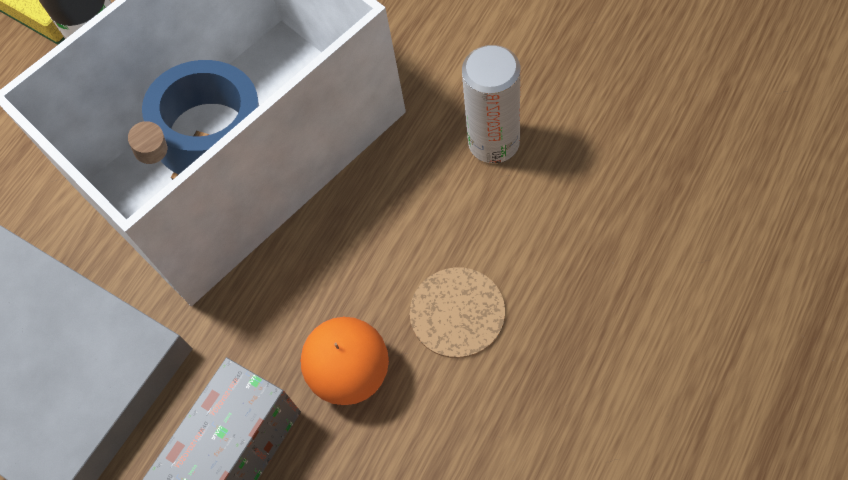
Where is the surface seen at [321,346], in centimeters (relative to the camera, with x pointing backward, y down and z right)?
(-79.6, 9.2, -8.9)

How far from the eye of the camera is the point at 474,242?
2.963ft

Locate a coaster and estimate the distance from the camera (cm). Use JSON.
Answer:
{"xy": [457, 312], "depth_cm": 86.9}

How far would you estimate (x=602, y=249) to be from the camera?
0.888 m

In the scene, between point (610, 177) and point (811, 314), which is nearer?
point (811, 314)

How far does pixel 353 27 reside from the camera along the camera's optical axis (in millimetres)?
816

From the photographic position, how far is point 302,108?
0.826 metres

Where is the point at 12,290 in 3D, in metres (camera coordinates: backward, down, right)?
(-0.881, 0.049, -0.395)

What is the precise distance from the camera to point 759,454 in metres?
0.793

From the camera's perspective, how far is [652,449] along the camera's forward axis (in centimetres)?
80.3

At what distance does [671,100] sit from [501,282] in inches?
10.61

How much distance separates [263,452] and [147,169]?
345 mm

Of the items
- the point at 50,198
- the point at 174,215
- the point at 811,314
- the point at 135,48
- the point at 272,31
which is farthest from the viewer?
the point at 272,31

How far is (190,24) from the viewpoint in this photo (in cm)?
93.6

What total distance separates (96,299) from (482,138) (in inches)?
15.74

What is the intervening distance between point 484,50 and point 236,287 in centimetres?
33.3

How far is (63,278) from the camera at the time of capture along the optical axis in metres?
0.882

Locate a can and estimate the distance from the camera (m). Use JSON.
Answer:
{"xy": [492, 103], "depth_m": 0.836}
